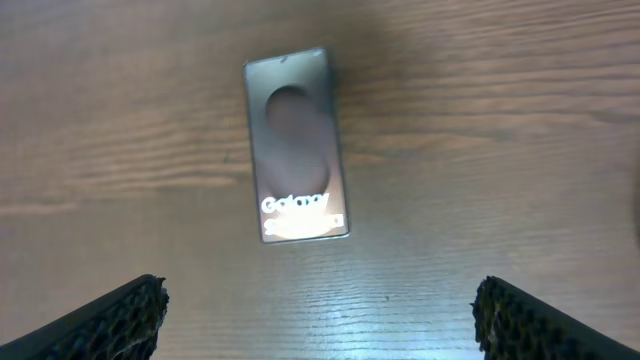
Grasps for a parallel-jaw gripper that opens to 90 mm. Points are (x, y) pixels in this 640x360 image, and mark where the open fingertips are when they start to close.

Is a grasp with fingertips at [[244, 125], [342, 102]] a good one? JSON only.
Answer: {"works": true}

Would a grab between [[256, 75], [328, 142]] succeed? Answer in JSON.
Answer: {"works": false, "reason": "too_narrow"}

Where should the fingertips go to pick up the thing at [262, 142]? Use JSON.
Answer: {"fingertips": [[244, 131], [345, 124]]}

